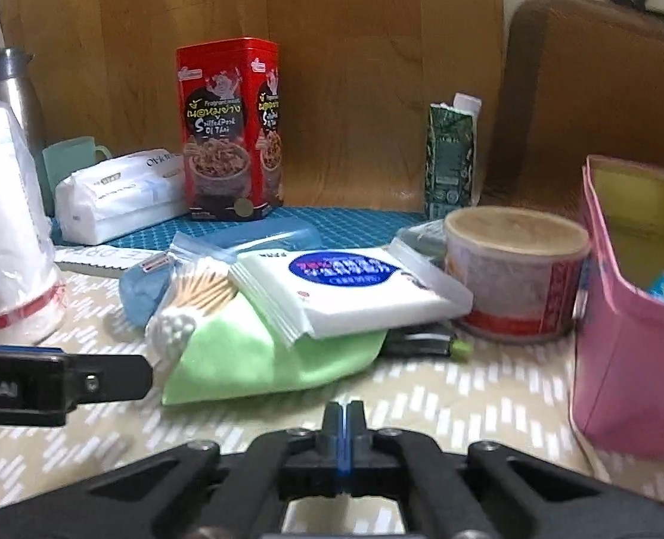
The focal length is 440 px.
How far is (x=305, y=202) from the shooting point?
512 mm

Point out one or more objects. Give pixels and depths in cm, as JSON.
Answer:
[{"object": "patterned tablecloth", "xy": [473, 401], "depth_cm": 18.3}]

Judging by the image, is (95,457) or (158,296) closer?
(95,457)

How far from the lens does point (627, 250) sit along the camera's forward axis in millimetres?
328

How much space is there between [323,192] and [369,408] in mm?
366

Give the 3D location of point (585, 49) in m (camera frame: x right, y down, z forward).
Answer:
(0.255, -0.234, 0.363)

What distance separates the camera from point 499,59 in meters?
0.409

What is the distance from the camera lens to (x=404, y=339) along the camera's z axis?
21.5cm

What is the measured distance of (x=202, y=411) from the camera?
187mm

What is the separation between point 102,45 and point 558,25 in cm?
57.4

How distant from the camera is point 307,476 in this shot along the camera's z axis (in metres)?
0.085

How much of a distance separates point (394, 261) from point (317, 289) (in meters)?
0.062

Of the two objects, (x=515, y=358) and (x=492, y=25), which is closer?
(x=515, y=358)

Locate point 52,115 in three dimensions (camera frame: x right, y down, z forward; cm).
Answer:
(-43.7, -25.1, 56.9)

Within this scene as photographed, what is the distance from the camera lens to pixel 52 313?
25.4 centimetres

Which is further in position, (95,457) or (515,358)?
(515,358)

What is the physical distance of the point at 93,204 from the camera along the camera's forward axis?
374 millimetres

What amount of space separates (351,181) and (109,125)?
1.188 ft
